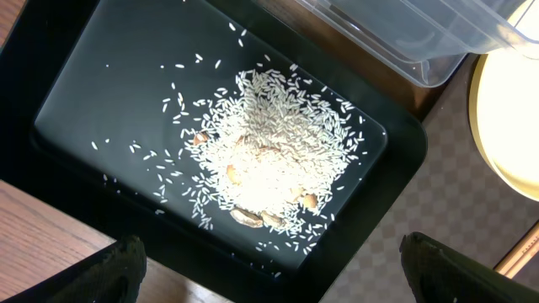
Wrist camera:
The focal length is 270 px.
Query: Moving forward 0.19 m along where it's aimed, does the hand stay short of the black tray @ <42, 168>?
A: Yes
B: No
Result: B
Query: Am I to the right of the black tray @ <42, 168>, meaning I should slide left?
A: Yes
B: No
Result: A
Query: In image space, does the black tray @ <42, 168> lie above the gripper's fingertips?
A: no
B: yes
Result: B
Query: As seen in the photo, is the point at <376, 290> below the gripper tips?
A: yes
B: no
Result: A
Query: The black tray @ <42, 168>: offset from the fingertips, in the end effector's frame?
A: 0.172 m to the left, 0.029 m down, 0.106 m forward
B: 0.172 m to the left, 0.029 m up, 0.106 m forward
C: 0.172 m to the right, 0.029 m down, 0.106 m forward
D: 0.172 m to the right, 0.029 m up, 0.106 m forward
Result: A
